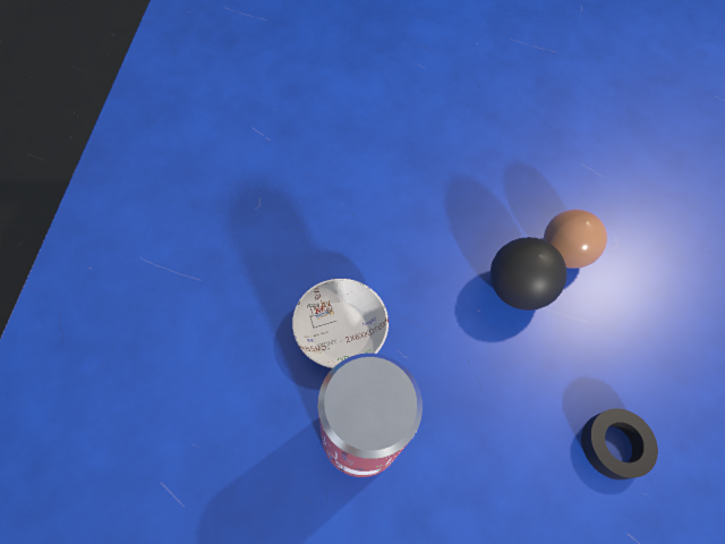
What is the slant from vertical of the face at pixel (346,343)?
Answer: 90 degrees.
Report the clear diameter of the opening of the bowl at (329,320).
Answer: 0.08 metres.
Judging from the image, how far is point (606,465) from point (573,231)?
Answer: 0.20 metres.
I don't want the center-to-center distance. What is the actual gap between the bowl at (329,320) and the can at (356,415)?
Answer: 0.02 metres.
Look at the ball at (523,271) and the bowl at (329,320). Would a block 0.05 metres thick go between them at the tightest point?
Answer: Yes.
